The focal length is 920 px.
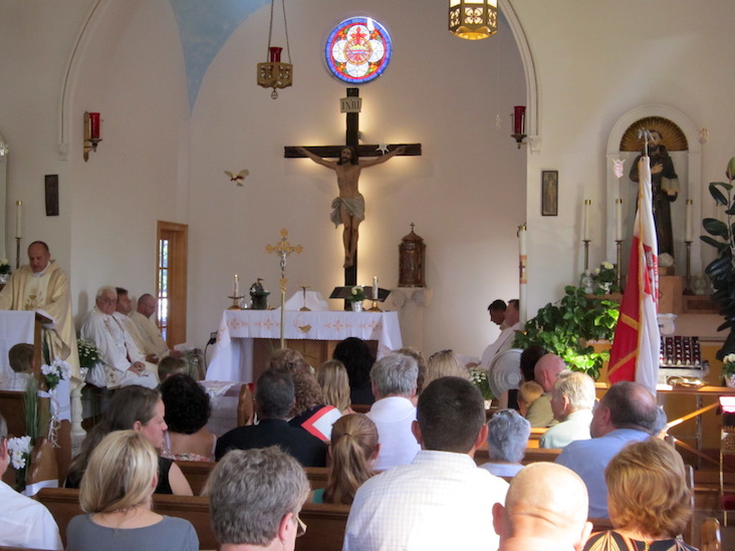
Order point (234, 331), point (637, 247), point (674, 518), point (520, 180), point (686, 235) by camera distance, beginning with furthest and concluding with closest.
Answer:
1. point (520, 180)
2. point (234, 331)
3. point (686, 235)
4. point (637, 247)
5. point (674, 518)

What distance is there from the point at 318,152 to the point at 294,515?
10.0 meters

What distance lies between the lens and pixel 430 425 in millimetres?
2892

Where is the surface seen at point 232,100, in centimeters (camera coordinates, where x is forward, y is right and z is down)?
(1263, -185, -240)

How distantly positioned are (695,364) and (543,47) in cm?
317

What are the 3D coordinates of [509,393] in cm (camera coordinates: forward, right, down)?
(657, 101, 84)

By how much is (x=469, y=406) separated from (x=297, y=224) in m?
9.74

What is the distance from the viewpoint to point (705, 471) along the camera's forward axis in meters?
6.97

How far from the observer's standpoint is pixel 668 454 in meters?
2.63

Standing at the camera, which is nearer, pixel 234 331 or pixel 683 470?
pixel 683 470

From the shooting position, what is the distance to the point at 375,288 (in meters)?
9.87

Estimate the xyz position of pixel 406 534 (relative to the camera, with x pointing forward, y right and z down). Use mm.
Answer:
(2702, 113, 760)

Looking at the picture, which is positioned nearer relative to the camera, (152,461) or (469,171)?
(152,461)

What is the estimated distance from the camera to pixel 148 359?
32.2 feet

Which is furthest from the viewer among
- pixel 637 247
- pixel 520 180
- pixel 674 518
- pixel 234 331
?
pixel 520 180

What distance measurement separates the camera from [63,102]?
31.0 feet

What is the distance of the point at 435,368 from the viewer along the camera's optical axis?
5.13 meters

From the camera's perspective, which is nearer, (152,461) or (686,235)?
(152,461)

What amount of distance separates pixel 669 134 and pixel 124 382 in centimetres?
575

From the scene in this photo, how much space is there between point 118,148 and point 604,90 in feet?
18.0

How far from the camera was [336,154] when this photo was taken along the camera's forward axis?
12.1 m

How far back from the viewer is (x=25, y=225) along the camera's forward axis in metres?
9.58

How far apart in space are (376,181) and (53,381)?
7.21m
